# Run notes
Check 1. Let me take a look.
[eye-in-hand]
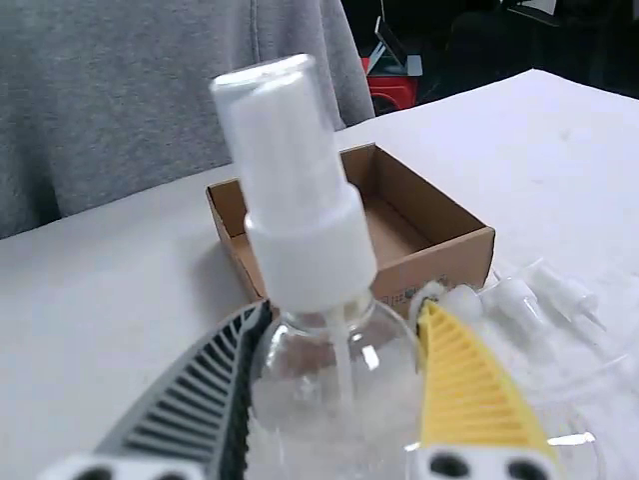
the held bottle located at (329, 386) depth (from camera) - 10.3 cm
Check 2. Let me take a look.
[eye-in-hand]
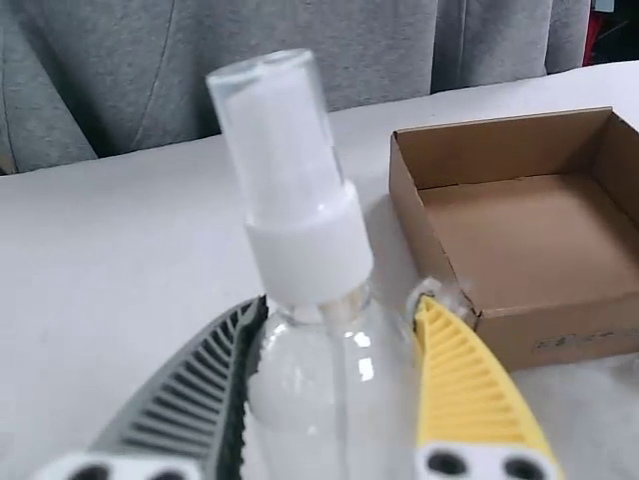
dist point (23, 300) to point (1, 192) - 15.6 cm
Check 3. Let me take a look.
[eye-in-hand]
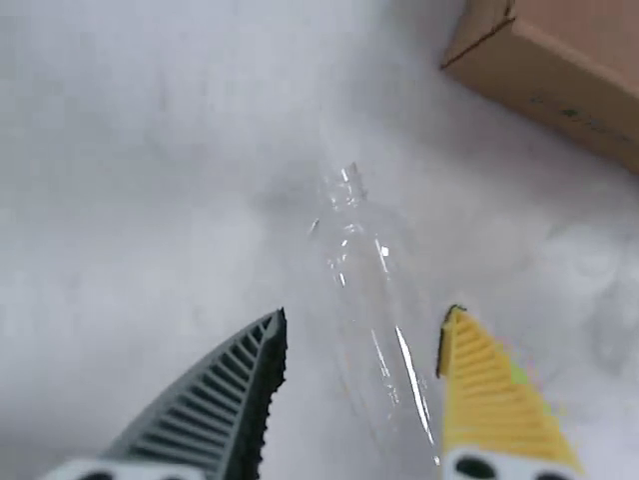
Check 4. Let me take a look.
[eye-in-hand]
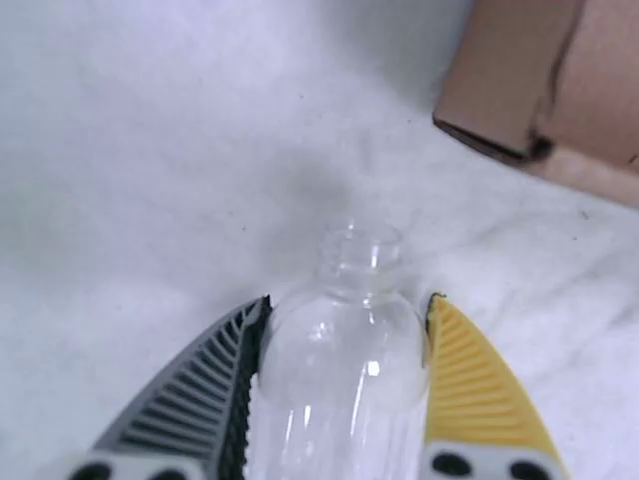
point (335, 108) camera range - 11.2 cm
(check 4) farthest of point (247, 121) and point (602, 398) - point (602, 398)
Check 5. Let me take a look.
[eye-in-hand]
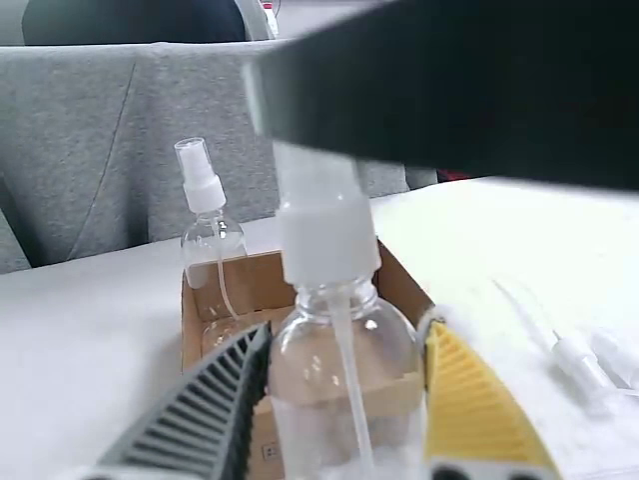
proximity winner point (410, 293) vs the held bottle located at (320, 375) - the held bottle located at (320, 375)
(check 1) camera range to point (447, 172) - 47.1 cm
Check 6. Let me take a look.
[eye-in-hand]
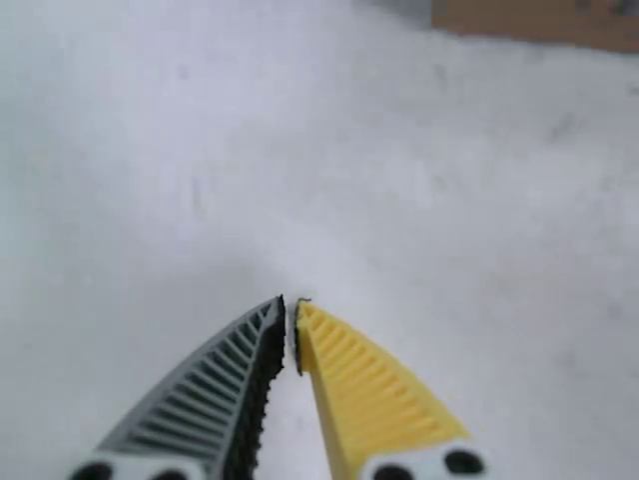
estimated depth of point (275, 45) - 15.0 cm
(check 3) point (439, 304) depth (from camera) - 19.3 cm
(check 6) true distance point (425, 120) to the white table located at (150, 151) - 9.3 cm
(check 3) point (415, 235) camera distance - 18.8 cm
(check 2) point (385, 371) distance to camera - 10.3 cm
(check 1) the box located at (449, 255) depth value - 27.7 cm
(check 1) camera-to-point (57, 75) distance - 38.0 cm
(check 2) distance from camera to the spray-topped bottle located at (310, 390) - 10.2 cm
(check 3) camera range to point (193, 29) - 17.1 cm
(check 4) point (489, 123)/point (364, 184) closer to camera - point (489, 123)
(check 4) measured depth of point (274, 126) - 11.3 cm
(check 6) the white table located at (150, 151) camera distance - 15.5 cm
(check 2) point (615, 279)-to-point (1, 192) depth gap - 14.3 cm
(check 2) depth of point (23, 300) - 31.3 cm
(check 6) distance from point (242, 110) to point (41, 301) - 9.6 cm
